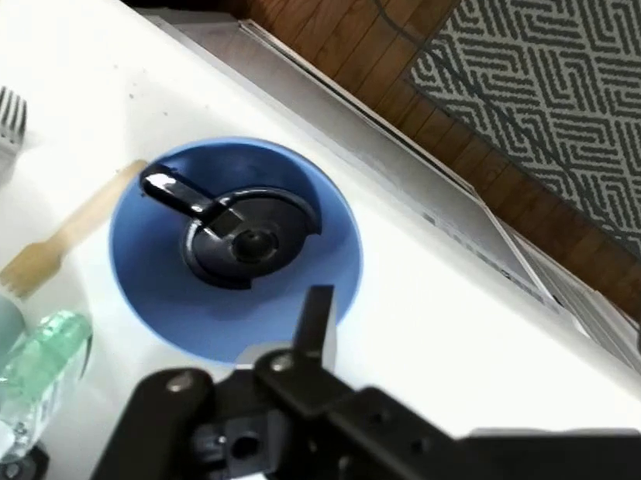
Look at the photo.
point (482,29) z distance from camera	126.2 cm
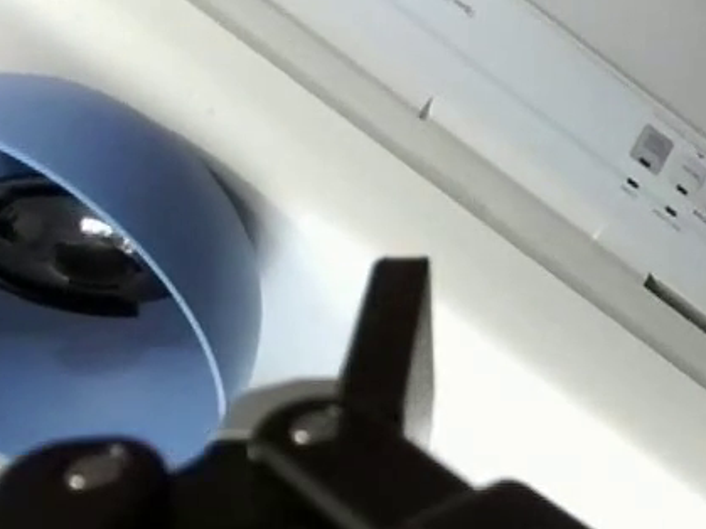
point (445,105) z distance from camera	54.2 cm
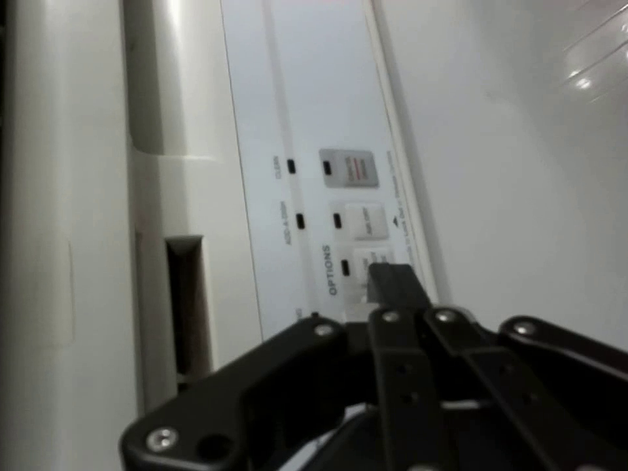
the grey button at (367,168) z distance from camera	19.6 cm
